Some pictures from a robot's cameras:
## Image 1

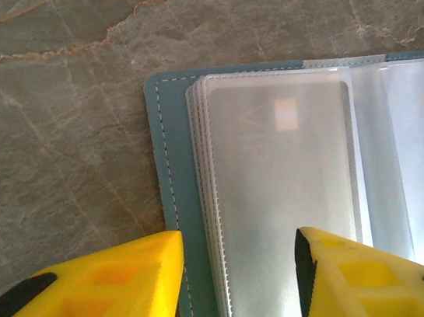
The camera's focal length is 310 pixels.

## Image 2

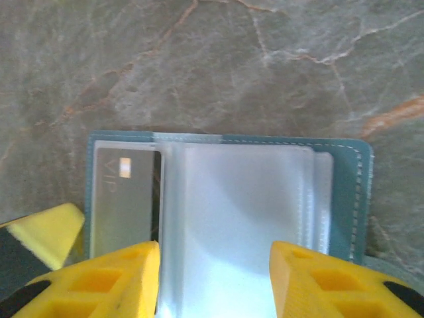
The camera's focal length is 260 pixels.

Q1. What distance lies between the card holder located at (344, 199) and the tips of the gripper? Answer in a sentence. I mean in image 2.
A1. The straight-line distance between the gripper tips and the card holder located at (344, 199) is 5.2 centimeters.

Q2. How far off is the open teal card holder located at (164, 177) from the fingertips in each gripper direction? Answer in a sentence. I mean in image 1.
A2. The gripper-frame move from the fingertips to the open teal card holder located at (164, 177) is 2.4 centimeters to the left, 1.5 centimeters up and 1.4 centimeters forward.

